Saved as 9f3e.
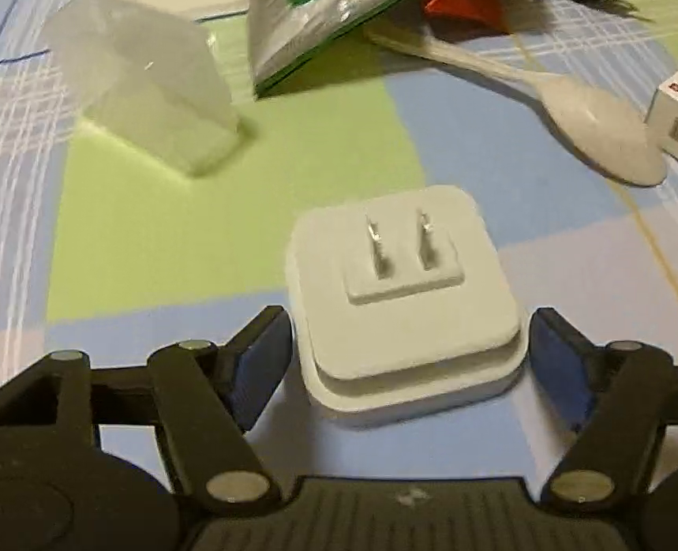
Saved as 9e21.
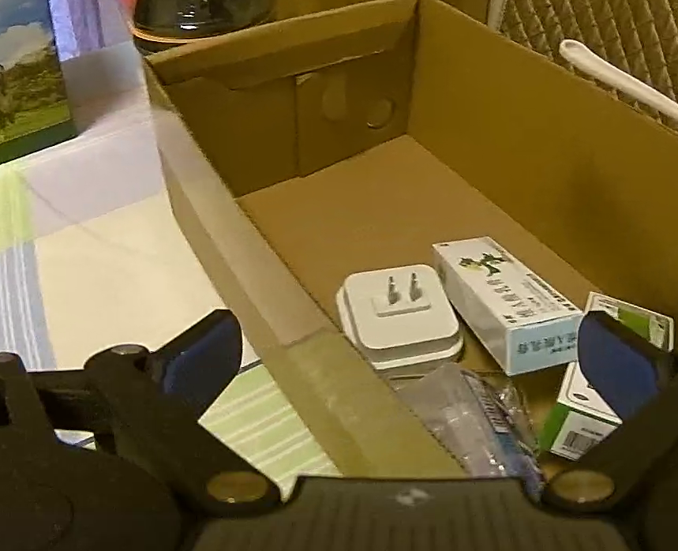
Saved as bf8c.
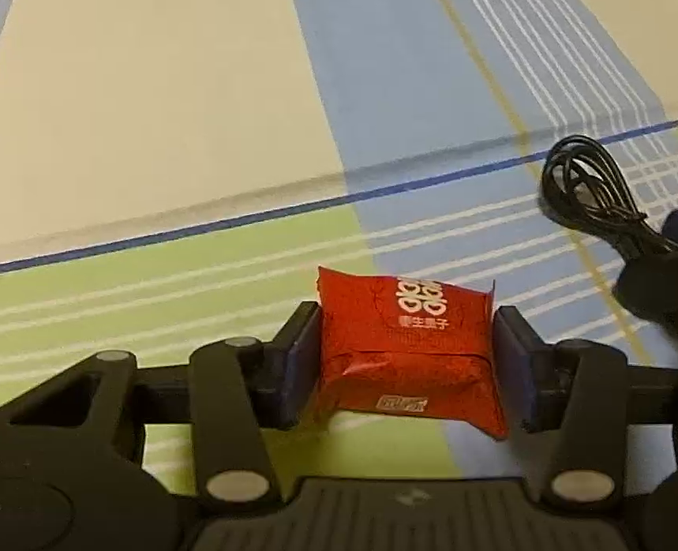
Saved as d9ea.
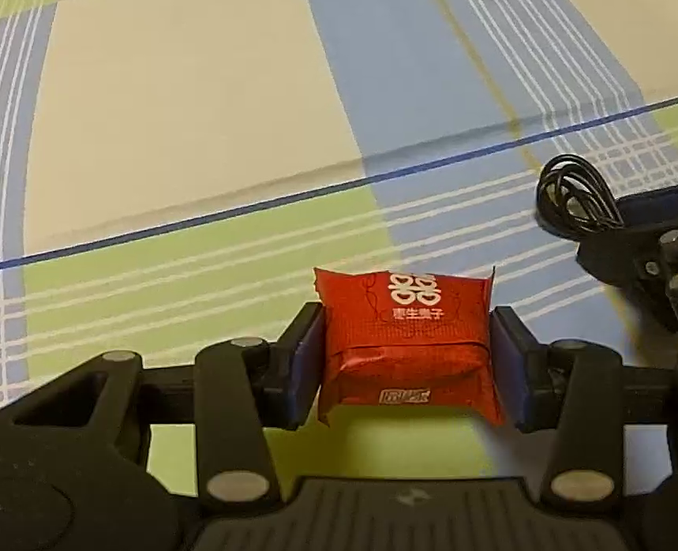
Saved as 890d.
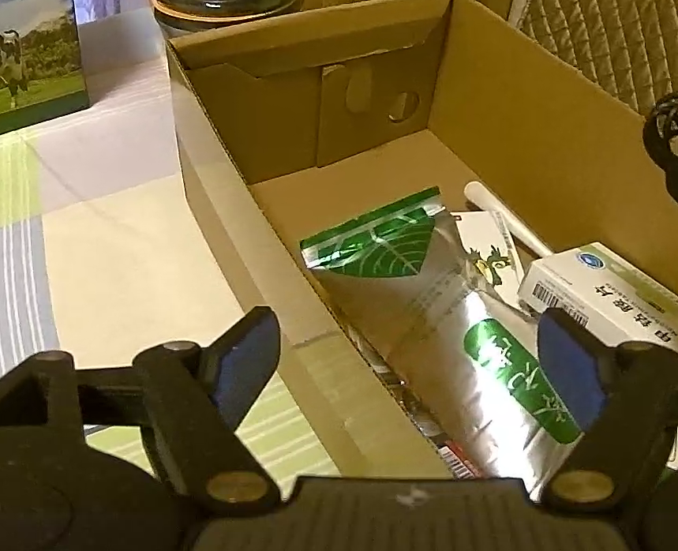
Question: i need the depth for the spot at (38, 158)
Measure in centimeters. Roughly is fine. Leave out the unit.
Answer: 43

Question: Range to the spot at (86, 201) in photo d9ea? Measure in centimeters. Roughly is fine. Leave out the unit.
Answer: 23

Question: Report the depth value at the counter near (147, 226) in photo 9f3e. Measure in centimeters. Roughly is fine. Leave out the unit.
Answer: 22

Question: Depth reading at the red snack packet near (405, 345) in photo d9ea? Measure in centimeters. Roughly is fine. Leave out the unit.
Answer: 14

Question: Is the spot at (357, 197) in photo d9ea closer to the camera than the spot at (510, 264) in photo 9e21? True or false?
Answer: true

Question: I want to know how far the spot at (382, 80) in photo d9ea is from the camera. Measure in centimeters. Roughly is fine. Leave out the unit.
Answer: 26

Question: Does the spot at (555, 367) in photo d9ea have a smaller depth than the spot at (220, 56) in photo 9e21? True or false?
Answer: true

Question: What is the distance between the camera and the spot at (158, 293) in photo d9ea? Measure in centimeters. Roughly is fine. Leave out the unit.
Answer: 21

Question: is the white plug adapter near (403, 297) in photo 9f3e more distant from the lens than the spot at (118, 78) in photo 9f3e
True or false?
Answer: false

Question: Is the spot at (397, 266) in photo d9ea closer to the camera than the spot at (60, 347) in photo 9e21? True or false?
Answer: true

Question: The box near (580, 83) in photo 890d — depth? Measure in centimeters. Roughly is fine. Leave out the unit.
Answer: 32

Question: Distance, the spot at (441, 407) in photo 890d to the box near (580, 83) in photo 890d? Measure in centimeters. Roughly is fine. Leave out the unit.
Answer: 21

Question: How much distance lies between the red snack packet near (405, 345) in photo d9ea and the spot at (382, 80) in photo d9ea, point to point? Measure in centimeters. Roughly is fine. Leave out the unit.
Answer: 16

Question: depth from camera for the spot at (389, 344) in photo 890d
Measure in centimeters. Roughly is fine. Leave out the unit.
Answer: 28

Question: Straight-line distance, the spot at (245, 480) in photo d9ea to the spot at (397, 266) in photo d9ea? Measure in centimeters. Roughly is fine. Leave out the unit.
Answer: 15

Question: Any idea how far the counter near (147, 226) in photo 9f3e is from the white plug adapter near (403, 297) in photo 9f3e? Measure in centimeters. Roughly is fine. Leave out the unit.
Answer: 12

